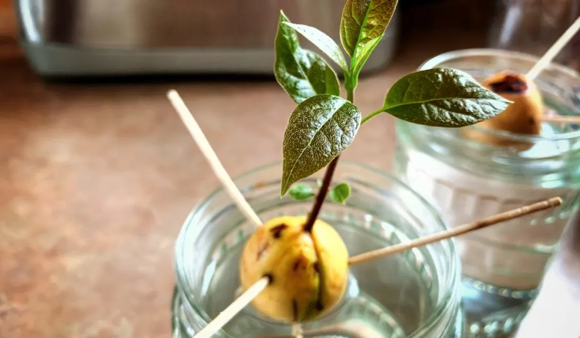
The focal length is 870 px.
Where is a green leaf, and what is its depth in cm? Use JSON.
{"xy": [442, 99], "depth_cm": 25.4}
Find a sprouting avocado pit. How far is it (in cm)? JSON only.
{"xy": [295, 268], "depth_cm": 28.4}
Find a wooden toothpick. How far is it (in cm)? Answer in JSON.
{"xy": [456, 230], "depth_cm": 28.0}
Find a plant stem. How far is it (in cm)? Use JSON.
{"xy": [324, 183], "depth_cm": 27.5}
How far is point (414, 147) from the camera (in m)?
0.372
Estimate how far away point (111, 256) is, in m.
0.408
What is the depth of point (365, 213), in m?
0.353
